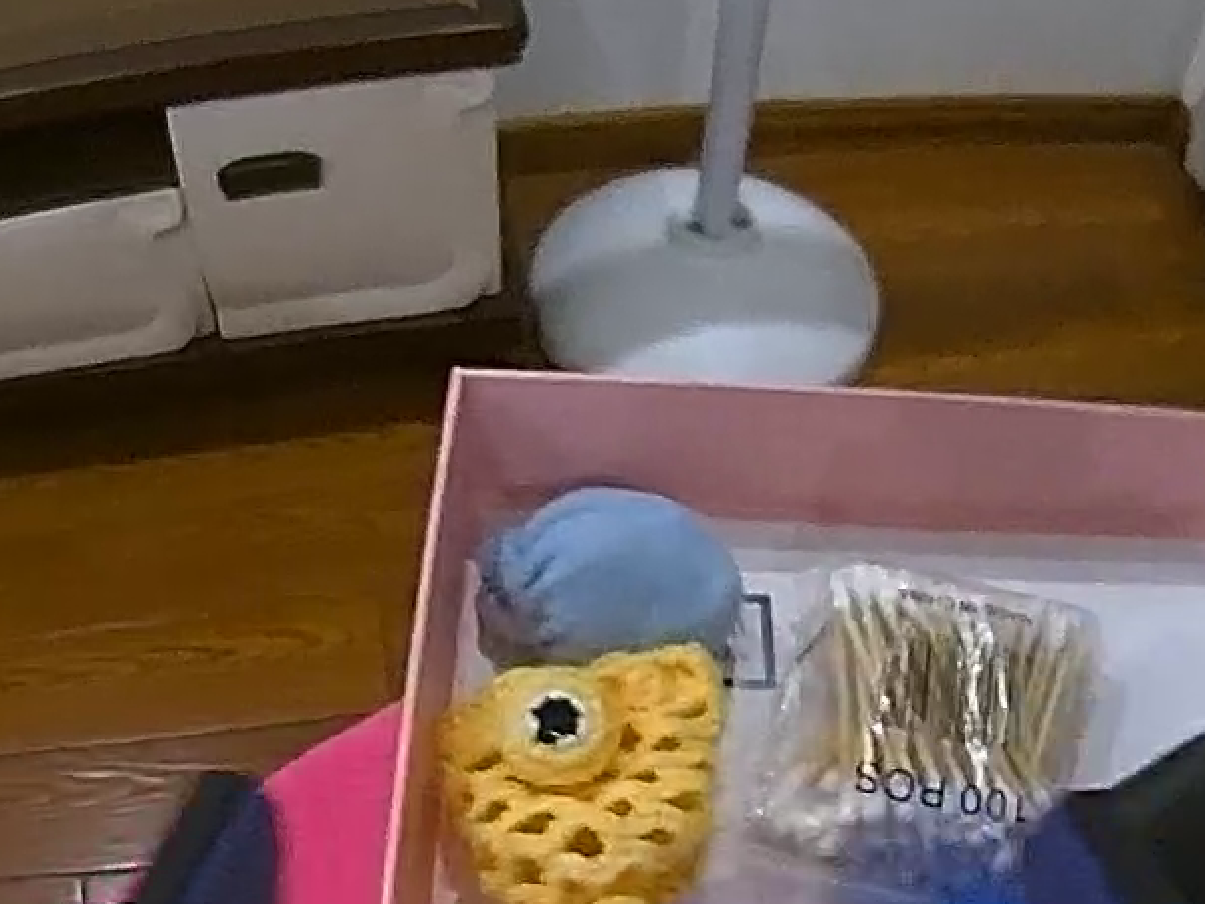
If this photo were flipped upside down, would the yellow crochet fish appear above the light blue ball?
Yes.
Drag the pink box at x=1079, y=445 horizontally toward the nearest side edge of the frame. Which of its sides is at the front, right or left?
Right.
